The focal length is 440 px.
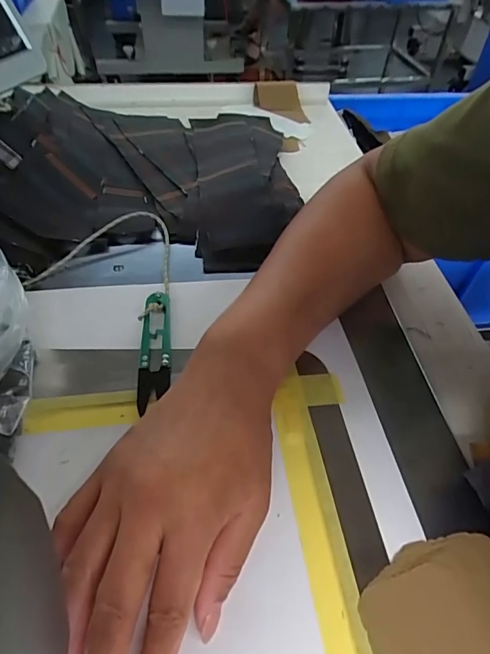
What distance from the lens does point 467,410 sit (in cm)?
31.5

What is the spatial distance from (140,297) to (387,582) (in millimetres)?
255

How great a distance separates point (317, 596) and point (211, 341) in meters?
0.145

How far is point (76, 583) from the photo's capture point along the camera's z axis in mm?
194

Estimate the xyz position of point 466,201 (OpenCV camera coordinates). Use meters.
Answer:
(0.142, -0.081, 0.279)

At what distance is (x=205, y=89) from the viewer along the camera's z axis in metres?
0.634

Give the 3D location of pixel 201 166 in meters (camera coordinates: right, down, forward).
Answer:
(-0.050, -0.183, 0.489)

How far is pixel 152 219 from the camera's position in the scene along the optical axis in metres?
0.401

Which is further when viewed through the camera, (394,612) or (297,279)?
(297,279)

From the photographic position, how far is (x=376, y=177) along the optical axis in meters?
0.330

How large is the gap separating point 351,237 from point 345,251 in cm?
1.2

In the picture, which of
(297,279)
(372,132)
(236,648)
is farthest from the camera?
(372,132)

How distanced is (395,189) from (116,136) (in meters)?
0.359

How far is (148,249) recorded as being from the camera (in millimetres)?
393

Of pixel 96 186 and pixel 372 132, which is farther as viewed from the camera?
pixel 372 132

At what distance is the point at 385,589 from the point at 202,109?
2.000ft

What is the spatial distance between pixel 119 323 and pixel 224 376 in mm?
133

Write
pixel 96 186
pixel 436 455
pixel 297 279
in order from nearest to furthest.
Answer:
pixel 297 279 < pixel 436 455 < pixel 96 186

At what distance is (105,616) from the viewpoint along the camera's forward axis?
0.182 meters

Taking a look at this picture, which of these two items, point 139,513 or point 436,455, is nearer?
point 139,513

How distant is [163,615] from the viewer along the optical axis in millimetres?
193

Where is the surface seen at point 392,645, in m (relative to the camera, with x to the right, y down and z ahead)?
(0.070, 0.152, 0.214)

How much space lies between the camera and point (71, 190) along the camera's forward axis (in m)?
0.431
